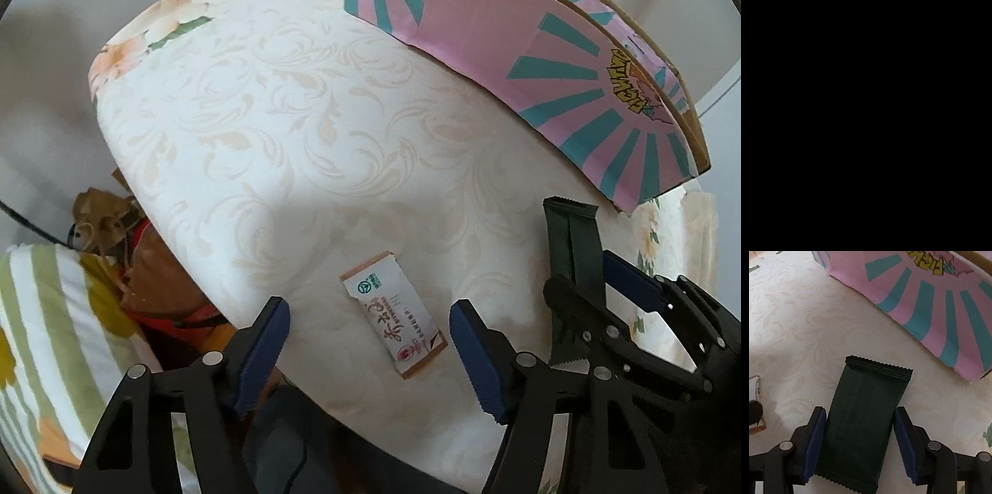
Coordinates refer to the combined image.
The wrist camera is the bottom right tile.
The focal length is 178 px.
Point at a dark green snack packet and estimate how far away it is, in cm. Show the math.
Pixel: (867, 427)
Opposite edges: (828, 414), (890, 433)
Apparent span = sqrt((890 - 828)**2 + (433 - 414)**2) = 65 px
Physical span ~ 4.3 cm
Distance = focal length * physical span / apparent span = 178 * 4.3 / 65 = 11.8 cm
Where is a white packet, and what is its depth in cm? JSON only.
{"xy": [750, 392], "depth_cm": 14.6}
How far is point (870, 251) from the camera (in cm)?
13.1
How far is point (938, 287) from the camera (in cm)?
10.5
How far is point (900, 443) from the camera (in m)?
0.093
